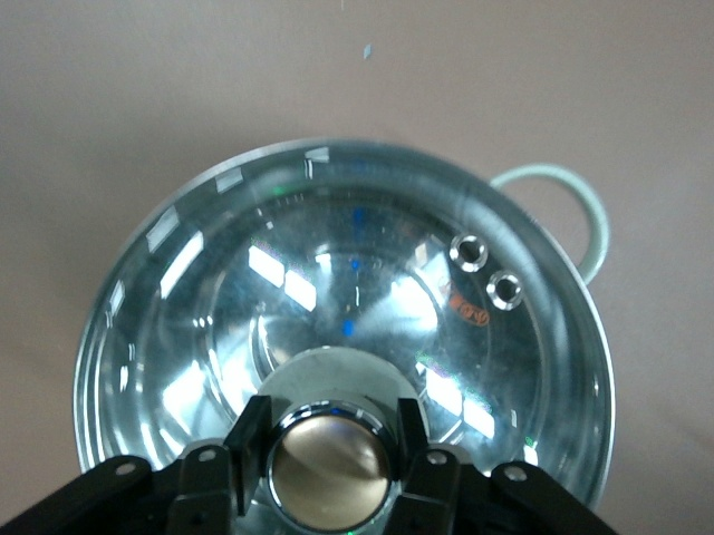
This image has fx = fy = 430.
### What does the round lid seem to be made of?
Clear glass with a metal rim

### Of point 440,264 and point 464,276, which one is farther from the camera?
point 440,264

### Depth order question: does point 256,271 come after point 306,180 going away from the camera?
yes

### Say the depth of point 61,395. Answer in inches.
13.5

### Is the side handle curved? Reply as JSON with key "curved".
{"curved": true}

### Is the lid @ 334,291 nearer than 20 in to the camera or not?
yes

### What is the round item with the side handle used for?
Cooking food

